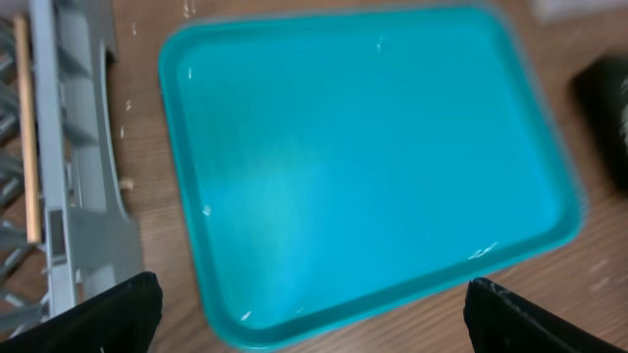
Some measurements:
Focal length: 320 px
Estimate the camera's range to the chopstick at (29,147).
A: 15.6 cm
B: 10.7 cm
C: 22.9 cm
C: 22.9 cm
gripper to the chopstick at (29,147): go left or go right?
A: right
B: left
B: left
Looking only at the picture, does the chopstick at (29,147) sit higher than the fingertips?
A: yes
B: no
A: yes
